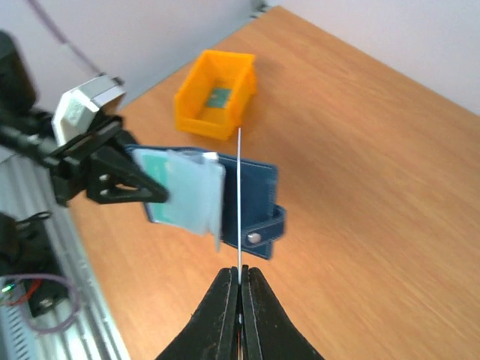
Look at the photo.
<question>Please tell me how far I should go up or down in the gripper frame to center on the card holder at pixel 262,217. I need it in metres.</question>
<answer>0.074 down</answer>
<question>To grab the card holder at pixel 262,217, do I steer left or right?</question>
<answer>right</answer>
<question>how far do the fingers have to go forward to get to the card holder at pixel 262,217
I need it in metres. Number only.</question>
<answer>0.151</answer>
